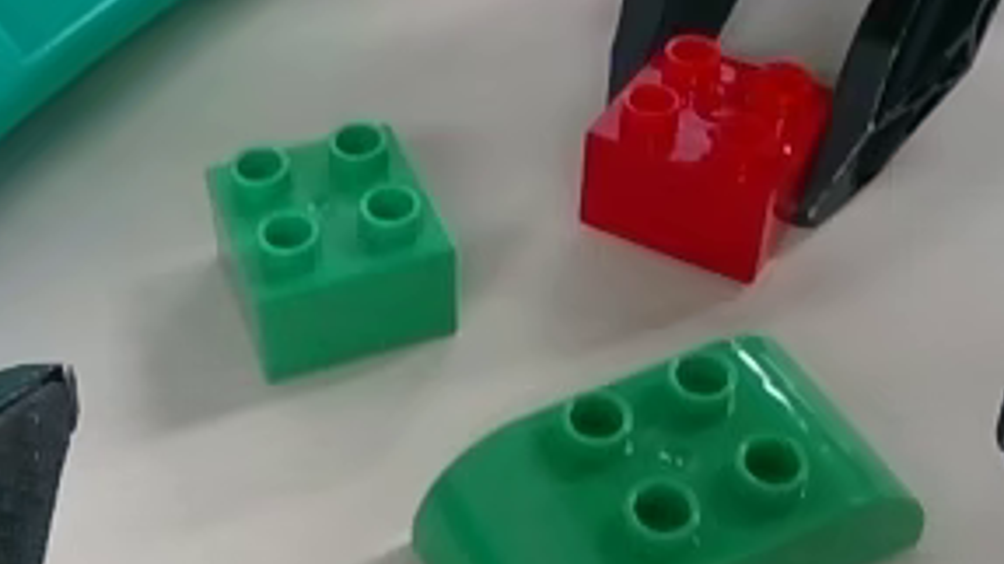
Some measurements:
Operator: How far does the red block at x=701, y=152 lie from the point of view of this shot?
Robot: about 212 millimetres
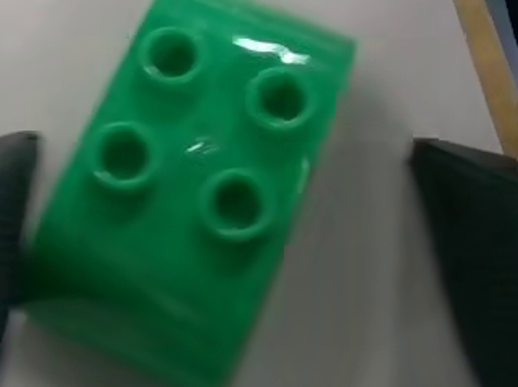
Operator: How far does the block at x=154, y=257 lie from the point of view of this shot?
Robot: about 80 millimetres
